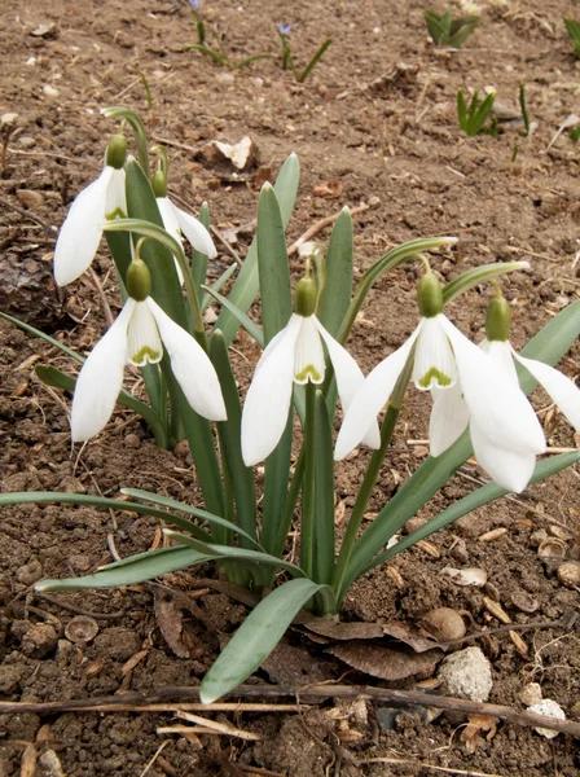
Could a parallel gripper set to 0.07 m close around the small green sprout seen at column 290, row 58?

yes

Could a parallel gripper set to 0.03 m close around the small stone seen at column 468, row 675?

yes

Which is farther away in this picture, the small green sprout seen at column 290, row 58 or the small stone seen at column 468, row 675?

the small green sprout

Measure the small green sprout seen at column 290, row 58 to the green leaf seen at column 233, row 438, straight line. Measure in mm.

370 mm

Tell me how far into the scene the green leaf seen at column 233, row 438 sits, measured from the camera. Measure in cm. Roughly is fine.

34 cm

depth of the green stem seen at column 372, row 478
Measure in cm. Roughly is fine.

32 cm

